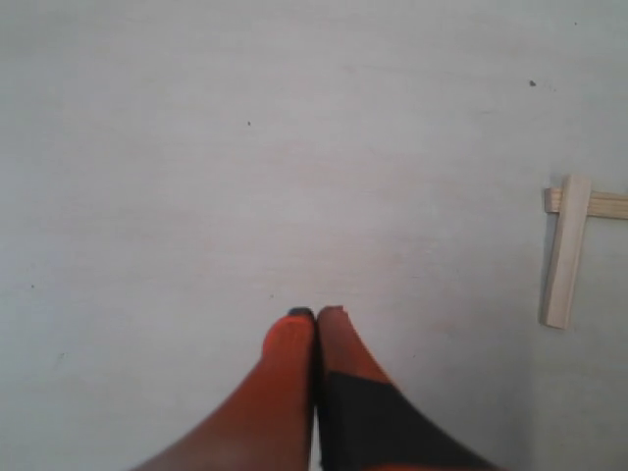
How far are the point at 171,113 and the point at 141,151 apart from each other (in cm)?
3.0

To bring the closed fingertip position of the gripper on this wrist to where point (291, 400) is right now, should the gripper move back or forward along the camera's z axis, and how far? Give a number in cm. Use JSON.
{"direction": "back", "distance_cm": 4.3}

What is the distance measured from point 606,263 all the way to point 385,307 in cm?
18.4

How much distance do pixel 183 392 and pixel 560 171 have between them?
30.9 centimetres

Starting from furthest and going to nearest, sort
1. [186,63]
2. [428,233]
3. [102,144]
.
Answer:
[428,233], [186,63], [102,144]

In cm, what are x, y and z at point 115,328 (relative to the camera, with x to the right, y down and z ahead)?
(-10.9, 6.3, 26.8)

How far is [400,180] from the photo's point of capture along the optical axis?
1.086 ft

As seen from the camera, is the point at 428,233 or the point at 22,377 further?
the point at 428,233

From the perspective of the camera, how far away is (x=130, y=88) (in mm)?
289

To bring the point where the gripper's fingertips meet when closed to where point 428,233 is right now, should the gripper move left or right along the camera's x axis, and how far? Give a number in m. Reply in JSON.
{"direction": "right", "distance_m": 0.077}

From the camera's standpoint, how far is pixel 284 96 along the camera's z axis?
1.038ft

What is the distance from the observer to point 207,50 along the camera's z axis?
30.6 cm

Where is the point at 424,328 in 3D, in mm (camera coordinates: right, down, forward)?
(73, 76, 319)

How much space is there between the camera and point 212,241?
29.0 cm

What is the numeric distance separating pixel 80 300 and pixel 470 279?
24.5cm

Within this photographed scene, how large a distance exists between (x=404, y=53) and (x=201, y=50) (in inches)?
5.61

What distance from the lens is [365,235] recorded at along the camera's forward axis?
318 mm

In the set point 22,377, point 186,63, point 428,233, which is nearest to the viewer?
point 22,377

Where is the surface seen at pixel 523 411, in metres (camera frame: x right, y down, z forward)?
(0.143, 0.134, 0.331)

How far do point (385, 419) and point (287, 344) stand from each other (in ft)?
0.094

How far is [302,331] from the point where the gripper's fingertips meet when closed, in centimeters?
2.1

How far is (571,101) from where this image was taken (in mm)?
383

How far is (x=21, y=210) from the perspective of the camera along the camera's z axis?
264 mm

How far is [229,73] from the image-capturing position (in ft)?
1.011

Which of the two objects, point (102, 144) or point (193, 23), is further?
point (193, 23)

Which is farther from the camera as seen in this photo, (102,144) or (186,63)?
(186,63)

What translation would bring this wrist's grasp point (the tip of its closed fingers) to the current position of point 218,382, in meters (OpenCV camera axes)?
(-0.056, 0.065, 0.159)
